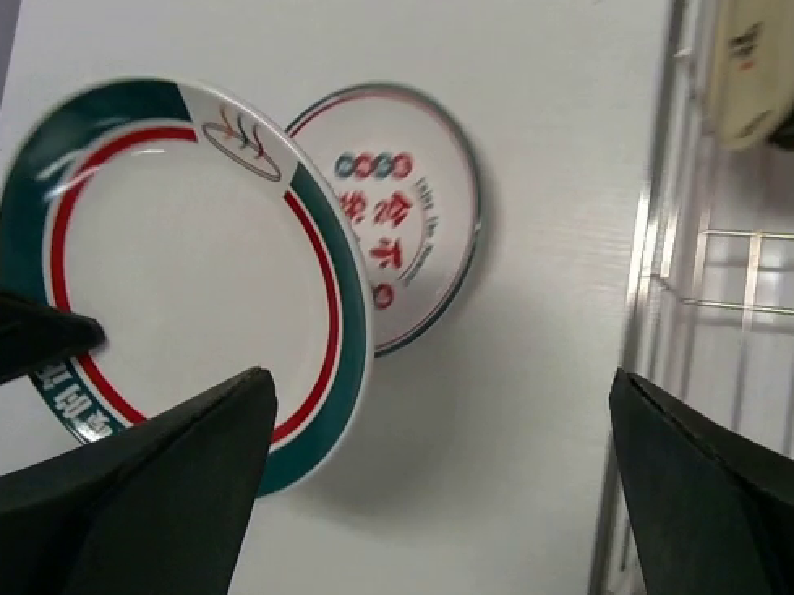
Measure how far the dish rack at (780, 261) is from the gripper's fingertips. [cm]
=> approx 26.4cm
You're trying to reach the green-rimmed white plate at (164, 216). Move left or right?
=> Left, I think.
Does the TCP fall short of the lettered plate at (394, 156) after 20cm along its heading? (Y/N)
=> Y
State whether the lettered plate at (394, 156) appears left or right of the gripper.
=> That's left.
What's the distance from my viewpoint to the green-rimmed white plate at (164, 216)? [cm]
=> The green-rimmed white plate at (164, 216) sits about 29.9cm away.
